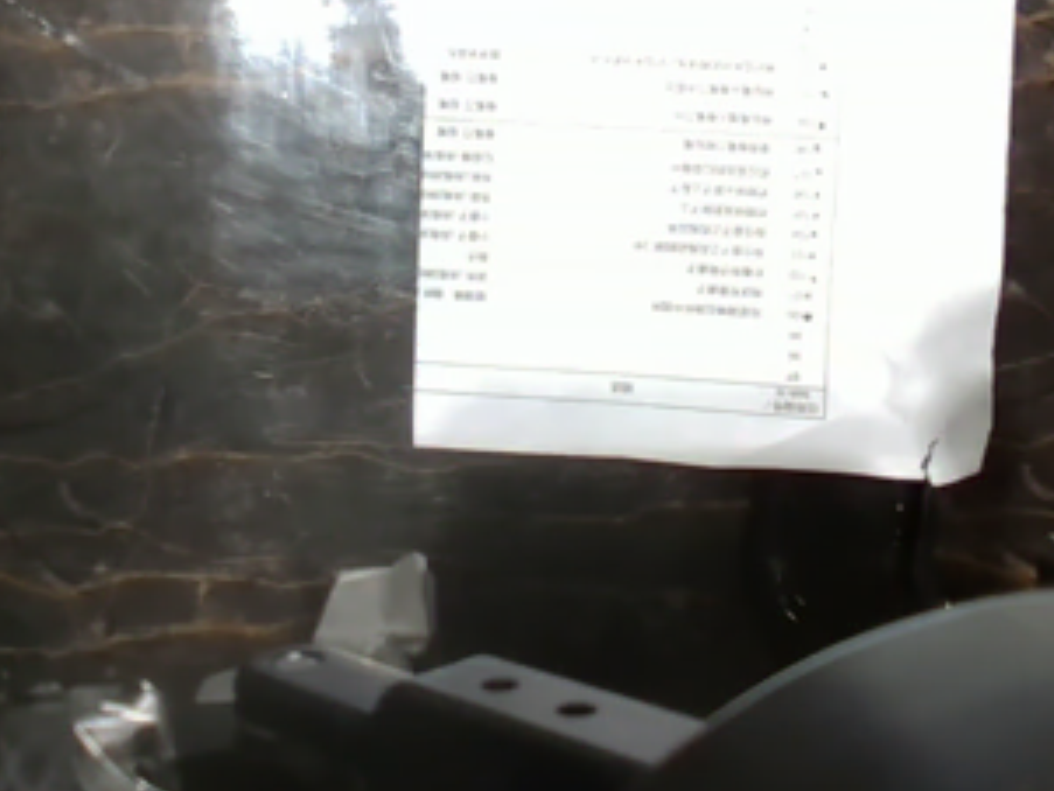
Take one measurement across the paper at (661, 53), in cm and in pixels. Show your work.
Physical span: about 15.5 cm
Edge pixels: (411, 39), (1009, 73)
Span in pixels = sqrt((1009 - 411)^2 + (73 - 39)^2) = 599 px
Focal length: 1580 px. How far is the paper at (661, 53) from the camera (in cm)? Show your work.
Depth = focal length * physical span / span in pixels = 1580 * 15.5 / 599 = 40.9 cm
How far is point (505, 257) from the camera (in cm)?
41.9
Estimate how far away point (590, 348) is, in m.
0.419
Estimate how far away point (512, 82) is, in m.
0.418
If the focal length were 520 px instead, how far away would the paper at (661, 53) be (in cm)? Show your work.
Depth = focal length * physical span / span in pixels = 520 * 15.5 / 599 = 13.5 cm
